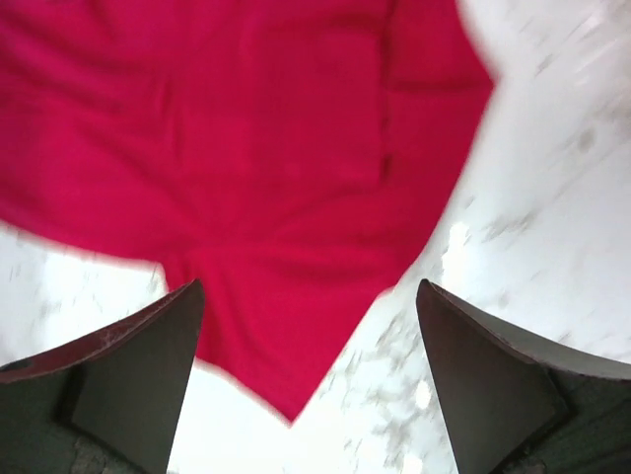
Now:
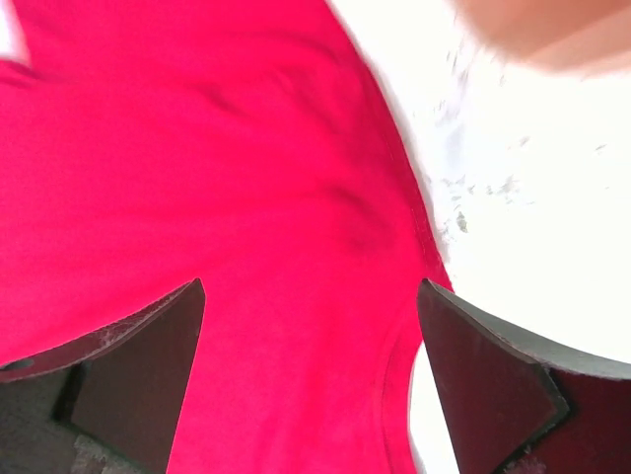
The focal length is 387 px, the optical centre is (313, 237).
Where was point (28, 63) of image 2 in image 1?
out of view
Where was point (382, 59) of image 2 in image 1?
out of view
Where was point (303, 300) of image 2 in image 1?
[411, 197]
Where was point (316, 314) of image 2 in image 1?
[422, 212]
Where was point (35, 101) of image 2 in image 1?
out of view
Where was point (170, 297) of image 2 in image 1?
on the gripper
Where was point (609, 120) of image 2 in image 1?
out of view
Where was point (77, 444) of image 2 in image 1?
on the gripper
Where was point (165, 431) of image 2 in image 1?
on the gripper
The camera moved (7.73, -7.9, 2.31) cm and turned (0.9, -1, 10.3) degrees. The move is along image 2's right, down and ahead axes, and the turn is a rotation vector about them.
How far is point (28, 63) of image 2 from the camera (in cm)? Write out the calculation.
Match in image 1: out of view, so can't triangulate
Depth ≈ 26.8 cm
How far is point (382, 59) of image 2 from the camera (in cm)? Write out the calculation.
Match in image 1: out of view, so can't triangulate
Depth ≈ 21.7 cm
